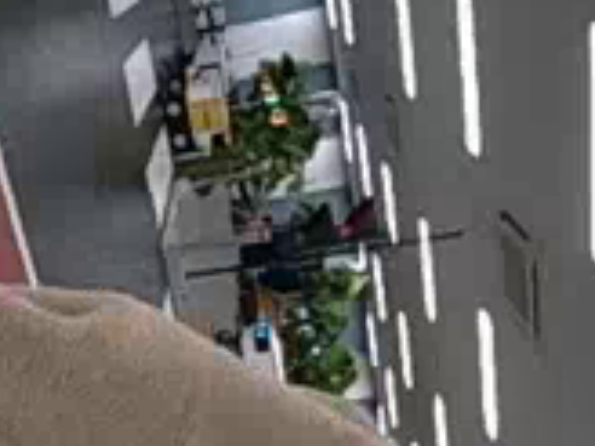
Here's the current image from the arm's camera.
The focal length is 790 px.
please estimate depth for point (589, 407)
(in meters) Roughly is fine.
5.1 metres.
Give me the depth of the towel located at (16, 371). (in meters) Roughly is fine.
0.3 metres.
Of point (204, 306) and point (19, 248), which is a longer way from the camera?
Point (204, 306).
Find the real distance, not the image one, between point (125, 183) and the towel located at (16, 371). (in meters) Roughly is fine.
5.5 metres.
